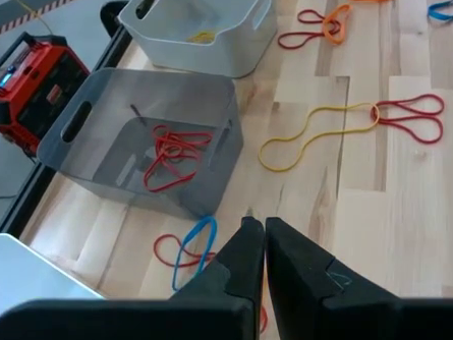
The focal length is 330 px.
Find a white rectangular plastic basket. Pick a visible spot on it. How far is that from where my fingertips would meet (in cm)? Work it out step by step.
Where the fingertips would meet: at (264, 230), depth ≈ 11.0 cm
White rectangular plastic basket: at (227, 11), depth ≈ 51.4 cm
Forward = object depth - fingertip depth = 51.4 - 11.0 = 40.4 cm
Right of the fingertips ≈ -2.0 cm
Down from the fingertips ≈ -27.2 cm
Total distance = sqrt(forward^2 + right^2 + down^2) = sqrt(40.4^2 + (-2.0)^2 + (-27.2)^2) = 48.7 cm
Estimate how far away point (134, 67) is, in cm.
51.5
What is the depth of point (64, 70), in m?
1.630
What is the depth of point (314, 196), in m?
0.331
